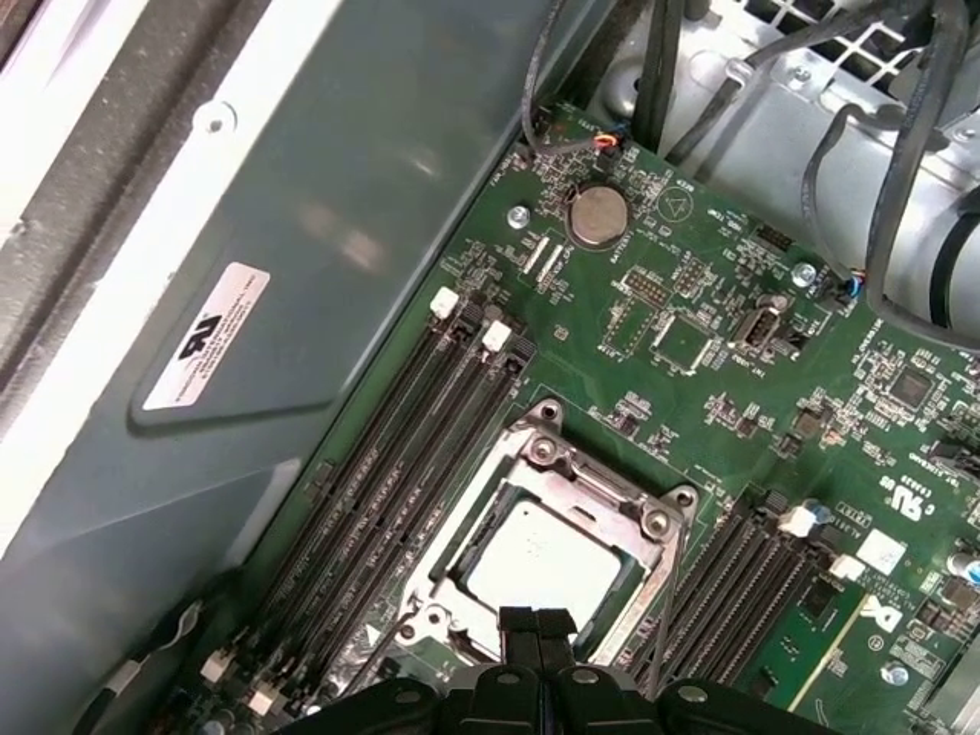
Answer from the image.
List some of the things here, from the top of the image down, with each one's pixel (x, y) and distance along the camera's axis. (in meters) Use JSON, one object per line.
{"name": "black cable", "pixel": [945, 52], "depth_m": 0.135}
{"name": "black cable", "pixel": [530, 84], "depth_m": 0.179}
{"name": "black cable", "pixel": [656, 86], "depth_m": 0.218}
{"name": "silver screw", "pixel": [518, 218], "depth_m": 0.213}
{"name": "black cable", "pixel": [818, 236], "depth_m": 0.195}
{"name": "silver screw", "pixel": [804, 274], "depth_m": 0.206}
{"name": "black cable", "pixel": [940, 282], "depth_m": 0.208}
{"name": "green motherboard", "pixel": [679, 337], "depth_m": 0.211}
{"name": "black memory slot", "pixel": [469, 427], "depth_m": 0.212}
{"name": "silver screw", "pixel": [544, 449], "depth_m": 0.208}
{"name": "silver screw", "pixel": [656, 522], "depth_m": 0.206}
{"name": "black memory slot", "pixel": [346, 541], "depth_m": 0.217}
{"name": "black memory slot", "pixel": [334, 590], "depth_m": 0.217}
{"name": "silver screw", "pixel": [895, 674], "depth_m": 0.205}
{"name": "silver screw", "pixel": [691, 694], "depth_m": 0.099}

